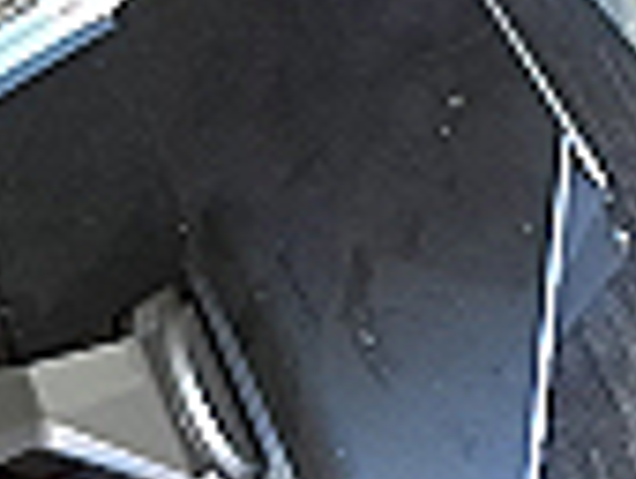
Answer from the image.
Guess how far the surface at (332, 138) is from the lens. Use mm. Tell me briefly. Depth: 429 mm.
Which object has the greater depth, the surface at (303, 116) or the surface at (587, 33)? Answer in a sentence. The surface at (587, 33) is farther.
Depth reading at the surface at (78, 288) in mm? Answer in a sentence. It's 475 mm away.
